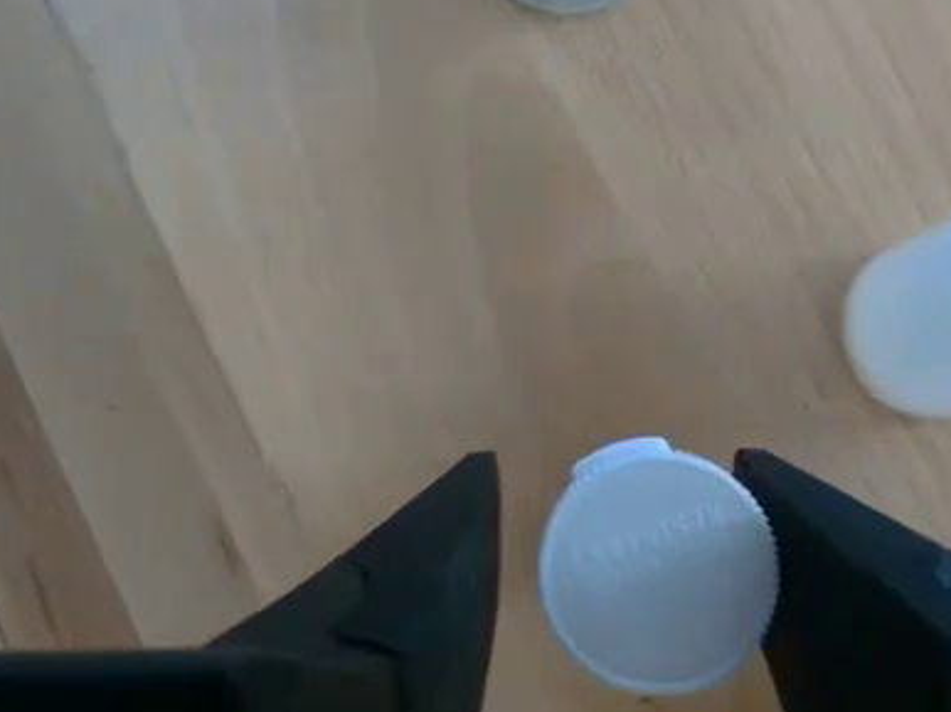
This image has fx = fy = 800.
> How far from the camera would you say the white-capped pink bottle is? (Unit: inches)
3.4
